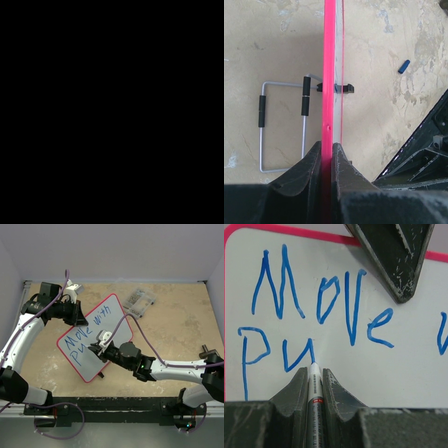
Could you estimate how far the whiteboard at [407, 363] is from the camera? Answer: Approximately 187 mm
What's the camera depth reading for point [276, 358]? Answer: Approximately 190 mm
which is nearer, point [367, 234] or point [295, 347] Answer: Point [367, 234]
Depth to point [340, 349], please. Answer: Approximately 186 mm
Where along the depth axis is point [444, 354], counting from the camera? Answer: Approximately 182 mm
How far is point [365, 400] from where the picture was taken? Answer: Approximately 201 mm
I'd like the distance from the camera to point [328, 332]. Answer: Approximately 180 mm
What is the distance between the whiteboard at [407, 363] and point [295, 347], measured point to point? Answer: Approximately 103 mm
